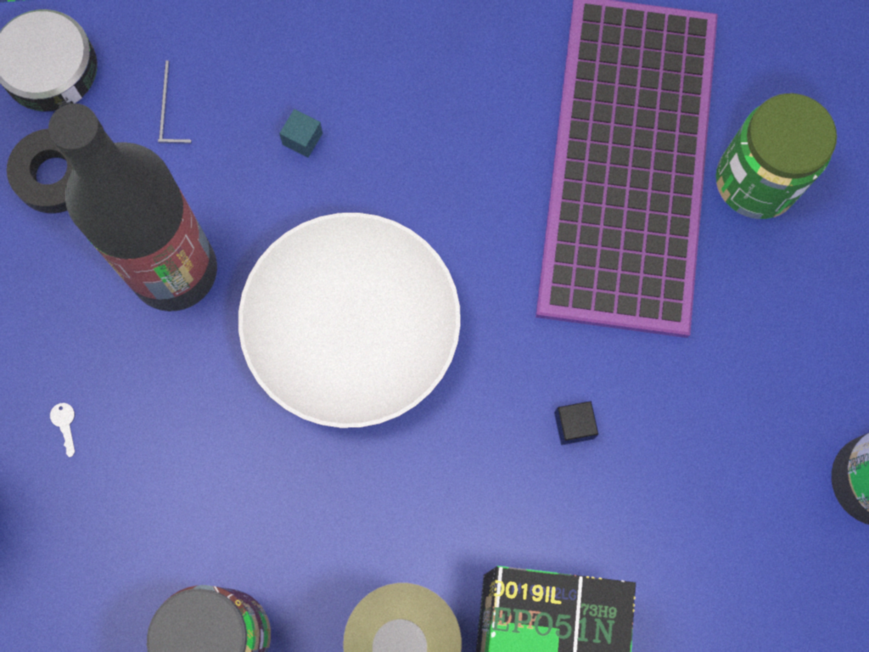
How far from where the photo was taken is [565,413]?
953 mm

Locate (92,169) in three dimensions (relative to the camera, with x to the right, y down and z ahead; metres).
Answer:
(-0.217, -0.099, 0.745)

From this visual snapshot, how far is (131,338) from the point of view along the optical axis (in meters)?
0.99

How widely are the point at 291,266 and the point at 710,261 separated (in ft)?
1.18

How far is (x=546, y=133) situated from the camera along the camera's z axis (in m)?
1.04

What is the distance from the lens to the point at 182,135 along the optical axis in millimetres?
1037

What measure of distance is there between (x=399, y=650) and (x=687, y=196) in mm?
528

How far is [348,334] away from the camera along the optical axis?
0.99 metres

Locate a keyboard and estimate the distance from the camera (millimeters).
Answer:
(629, 168), 1020 millimeters

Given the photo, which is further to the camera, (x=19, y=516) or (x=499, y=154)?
(x=499, y=154)

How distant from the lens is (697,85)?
1.04 meters

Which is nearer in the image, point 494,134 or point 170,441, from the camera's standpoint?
point 170,441

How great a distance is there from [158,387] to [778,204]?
1.776 ft

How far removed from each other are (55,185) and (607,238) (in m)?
0.47

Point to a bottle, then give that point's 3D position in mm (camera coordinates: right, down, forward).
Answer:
[133, 213], at (-205, -77, 800)

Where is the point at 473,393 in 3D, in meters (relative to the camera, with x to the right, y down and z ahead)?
(0.032, 0.057, 0.985)

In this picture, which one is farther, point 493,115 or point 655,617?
point 493,115

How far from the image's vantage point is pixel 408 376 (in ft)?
3.18

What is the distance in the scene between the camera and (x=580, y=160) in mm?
1021
